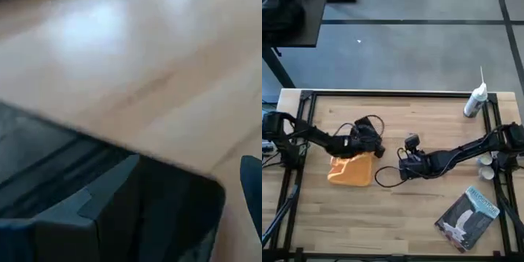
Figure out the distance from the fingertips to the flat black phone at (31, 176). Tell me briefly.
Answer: The gap is 7.8 centimetres.
